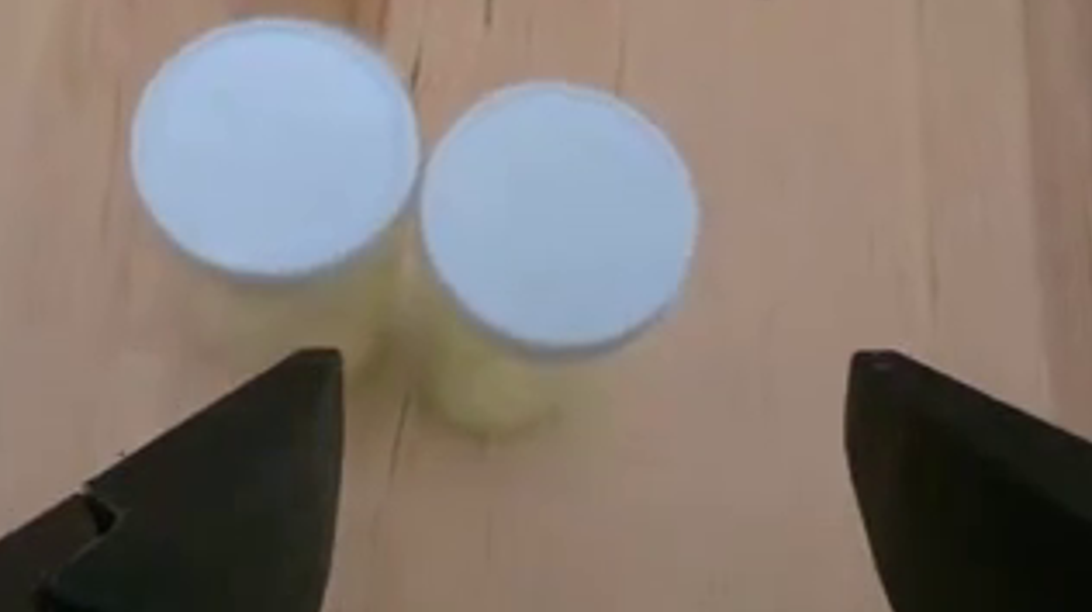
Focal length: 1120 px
> How far is the white cap at (x=278, y=126) from me, looking through this camera?
10.5 centimeters
> Any idea how wide the white cap at (x=278, y=126) is?
2.6 centimeters
